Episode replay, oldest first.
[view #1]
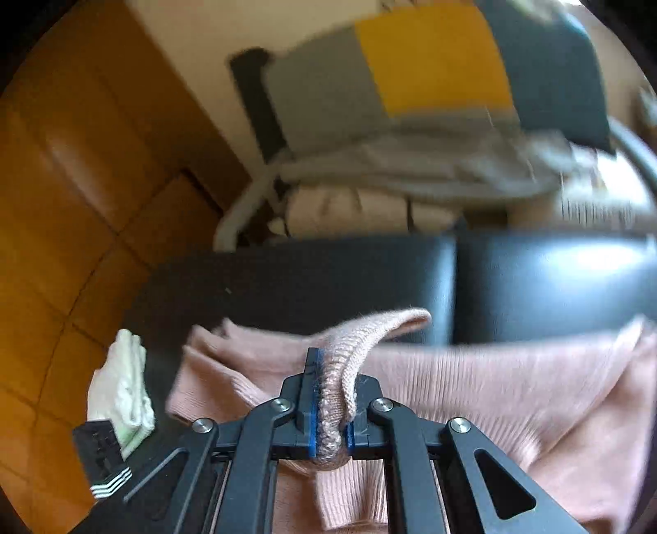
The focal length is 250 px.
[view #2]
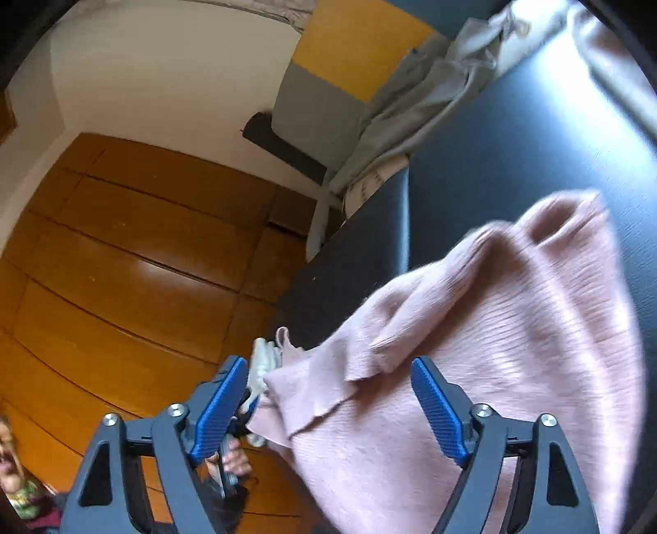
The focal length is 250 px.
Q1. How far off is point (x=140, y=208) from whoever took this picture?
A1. 103.1 centimetres

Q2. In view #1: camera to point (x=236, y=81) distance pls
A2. 73.1 centimetres

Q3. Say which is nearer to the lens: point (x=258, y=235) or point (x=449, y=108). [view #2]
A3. Point (x=449, y=108)

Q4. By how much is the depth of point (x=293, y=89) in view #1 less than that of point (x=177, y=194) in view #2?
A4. 50.7 centimetres

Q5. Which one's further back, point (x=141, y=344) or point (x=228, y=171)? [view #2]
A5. Point (x=228, y=171)

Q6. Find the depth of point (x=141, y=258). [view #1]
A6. 82.4 centimetres

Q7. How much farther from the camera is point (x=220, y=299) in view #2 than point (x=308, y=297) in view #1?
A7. 87.0 centimetres

